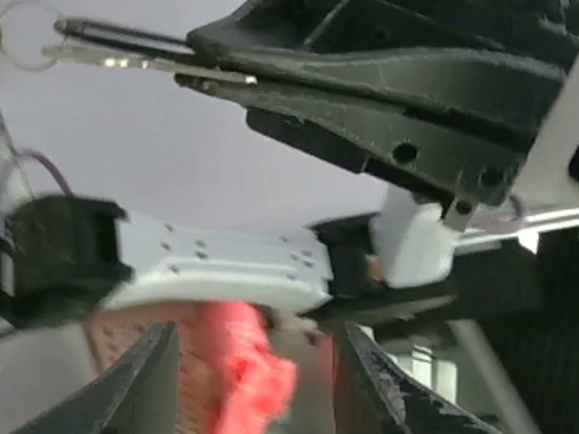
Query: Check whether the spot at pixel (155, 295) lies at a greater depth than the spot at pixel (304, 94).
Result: yes
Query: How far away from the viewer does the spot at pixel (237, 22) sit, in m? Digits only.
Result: 0.199
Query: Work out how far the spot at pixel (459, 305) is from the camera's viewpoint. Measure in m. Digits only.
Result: 0.595
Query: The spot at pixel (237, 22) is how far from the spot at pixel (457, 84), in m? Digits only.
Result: 0.071
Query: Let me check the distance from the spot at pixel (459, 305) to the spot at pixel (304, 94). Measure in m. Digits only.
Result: 0.445
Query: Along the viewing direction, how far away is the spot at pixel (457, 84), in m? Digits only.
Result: 0.208
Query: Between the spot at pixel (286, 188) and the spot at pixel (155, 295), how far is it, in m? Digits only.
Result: 0.376
